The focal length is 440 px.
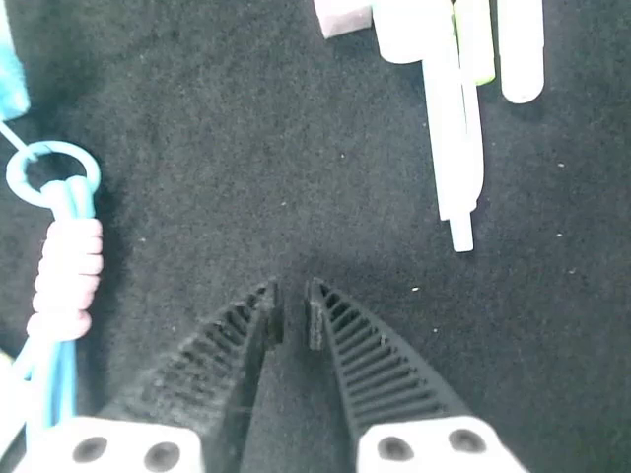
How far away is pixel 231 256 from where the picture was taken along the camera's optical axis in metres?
0.14

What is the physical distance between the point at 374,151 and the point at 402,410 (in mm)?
84

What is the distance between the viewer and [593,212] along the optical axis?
144mm

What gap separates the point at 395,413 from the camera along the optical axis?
8.6cm

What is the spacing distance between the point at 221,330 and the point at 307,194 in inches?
2.10

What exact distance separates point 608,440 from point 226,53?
173 millimetres

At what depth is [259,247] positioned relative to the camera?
0.14 metres

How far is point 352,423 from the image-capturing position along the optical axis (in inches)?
3.32

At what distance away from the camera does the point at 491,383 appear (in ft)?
0.46

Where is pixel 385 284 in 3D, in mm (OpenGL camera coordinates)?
(20, -15, -141)

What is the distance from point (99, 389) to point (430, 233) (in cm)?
11.5

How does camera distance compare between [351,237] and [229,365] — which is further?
[351,237]

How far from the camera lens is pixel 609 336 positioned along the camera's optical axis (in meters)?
0.14

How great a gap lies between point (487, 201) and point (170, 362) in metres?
0.10

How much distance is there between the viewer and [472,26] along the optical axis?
0.14m

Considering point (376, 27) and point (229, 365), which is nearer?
point (229, 365)

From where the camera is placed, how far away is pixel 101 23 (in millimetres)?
141

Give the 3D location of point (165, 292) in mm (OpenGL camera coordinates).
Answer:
(-50, -17, -141)

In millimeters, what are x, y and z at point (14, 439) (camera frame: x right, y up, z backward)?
(-93, -61, -131)
